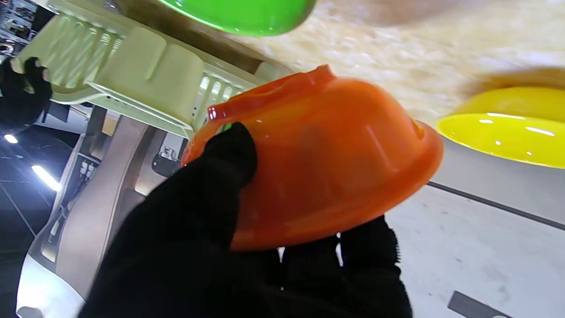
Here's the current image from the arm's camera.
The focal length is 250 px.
shallower of the spot at pixel 510,296 and the green bowl	the green bowl
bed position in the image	not visible
